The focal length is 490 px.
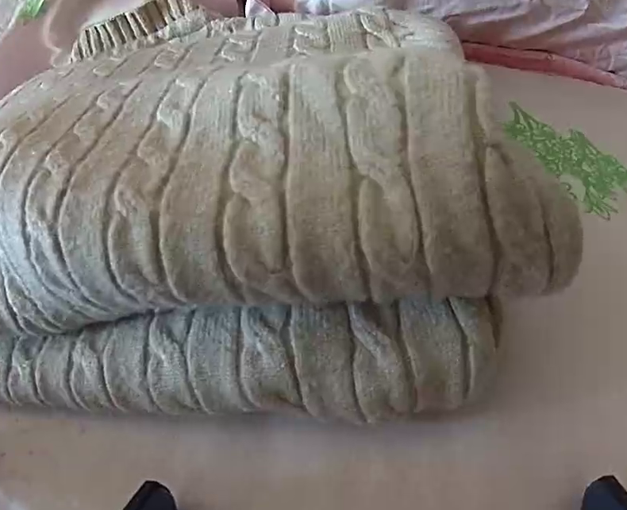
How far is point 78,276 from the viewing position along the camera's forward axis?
105 millimetres

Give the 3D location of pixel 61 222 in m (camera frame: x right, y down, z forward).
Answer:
(-0.059, -0.010, 0.104)

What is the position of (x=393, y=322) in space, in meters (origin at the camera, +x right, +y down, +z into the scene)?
(0.017, 0.015, 0.104)

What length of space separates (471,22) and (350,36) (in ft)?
0.45

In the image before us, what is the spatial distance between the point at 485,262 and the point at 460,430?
5.3cm

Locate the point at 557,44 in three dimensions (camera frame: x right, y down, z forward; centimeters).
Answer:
(14.9, -14.5, 27.0)

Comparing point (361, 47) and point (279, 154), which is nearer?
point (279, 154)

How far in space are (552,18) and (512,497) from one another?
27.0cm

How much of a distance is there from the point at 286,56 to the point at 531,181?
106 mm

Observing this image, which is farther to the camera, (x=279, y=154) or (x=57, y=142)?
(x=57, y=142)

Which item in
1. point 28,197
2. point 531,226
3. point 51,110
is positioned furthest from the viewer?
point 51,110

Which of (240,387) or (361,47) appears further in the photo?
(361,47)

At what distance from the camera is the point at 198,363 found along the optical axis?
11.0 cm

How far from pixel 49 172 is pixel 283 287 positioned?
7.0cm

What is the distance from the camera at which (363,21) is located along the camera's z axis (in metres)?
0.18

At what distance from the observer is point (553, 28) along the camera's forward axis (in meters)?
0.26

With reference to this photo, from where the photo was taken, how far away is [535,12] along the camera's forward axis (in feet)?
0.81

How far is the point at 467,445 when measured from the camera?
0.11m

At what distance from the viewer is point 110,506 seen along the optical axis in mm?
107

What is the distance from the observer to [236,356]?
0.11m

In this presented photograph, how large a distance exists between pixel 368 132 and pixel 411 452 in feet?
0.26

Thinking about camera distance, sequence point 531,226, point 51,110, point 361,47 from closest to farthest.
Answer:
point 531,226, point 51,110, point 361,47

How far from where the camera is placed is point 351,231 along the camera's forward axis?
9.1cm
